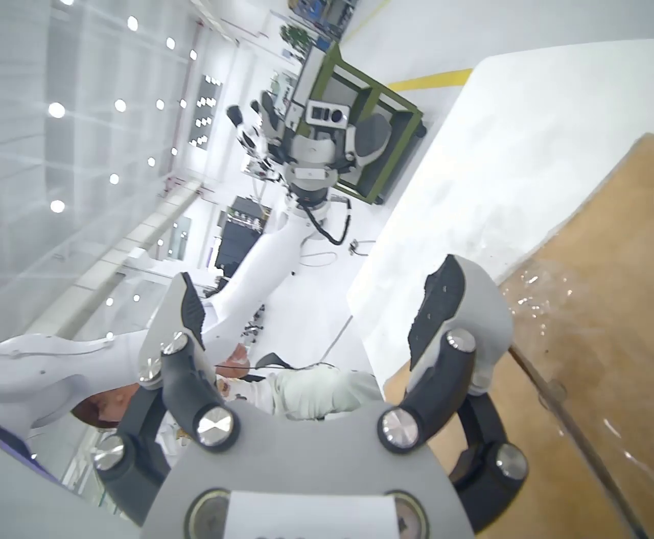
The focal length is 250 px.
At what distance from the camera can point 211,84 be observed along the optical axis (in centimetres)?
556.2

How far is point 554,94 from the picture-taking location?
26.5 centimetres

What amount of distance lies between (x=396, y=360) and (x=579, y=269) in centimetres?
37.8

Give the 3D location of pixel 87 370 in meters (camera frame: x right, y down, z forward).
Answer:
(-0.365, 0.171, 0.374)

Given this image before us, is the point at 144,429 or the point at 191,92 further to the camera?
the point at 191,92

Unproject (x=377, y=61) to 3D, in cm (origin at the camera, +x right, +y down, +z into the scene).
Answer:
(76.4, -249.0, 285.4)

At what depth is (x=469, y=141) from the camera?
386 mm

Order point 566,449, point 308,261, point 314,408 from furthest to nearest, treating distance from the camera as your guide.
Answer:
point 308,261 → point 314,408 → point 566,449

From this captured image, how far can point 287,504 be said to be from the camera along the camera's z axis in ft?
0.142

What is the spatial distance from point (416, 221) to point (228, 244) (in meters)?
4.612

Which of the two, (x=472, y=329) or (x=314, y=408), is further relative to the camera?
(x=314, y=408)

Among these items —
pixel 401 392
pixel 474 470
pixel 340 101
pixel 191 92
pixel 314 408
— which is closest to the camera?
pixel 474 470

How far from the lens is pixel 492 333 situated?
0.237 ft

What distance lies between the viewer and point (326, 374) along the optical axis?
2.853ft

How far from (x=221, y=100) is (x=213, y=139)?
916 millimetres

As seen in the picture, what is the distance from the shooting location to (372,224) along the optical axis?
199.0cm

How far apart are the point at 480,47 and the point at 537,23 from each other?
0.385 meters

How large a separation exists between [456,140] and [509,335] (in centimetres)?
45.8

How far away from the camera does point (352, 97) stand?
150.5 centimetres

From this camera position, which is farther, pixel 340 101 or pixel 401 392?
pixel 340 101

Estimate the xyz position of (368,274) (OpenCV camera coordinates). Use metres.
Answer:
(0.127, 0.030, 0.605)

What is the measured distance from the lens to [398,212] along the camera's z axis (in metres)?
0.542

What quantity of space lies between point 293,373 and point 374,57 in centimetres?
381.8
